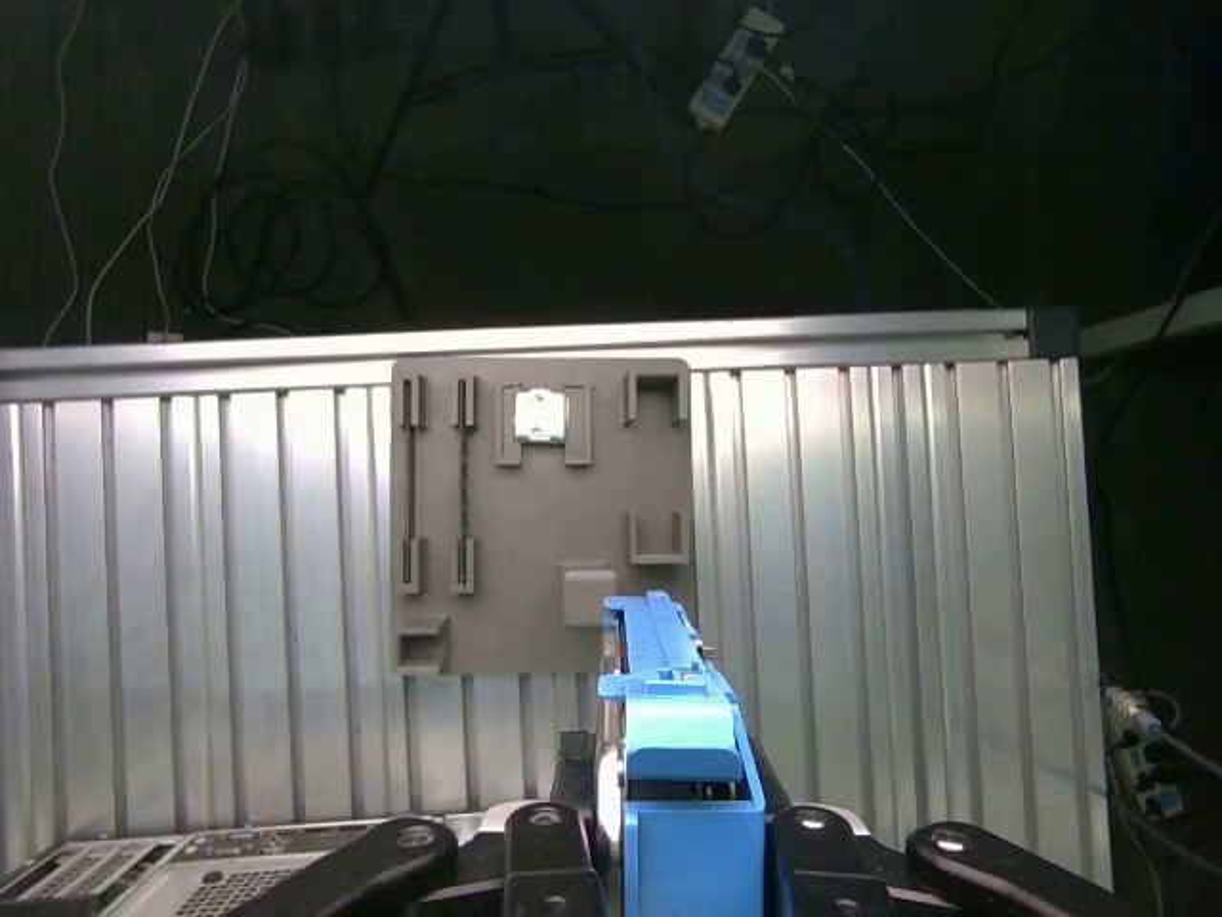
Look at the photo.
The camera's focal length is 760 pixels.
Tell me if the grey fixture plate would slide into a 10 centimeters opening without touching the sides. Answer in JSON.
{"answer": false}
The grey fixture plate is how far from the camera in cm? Answer in JSON.
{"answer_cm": 52.2}
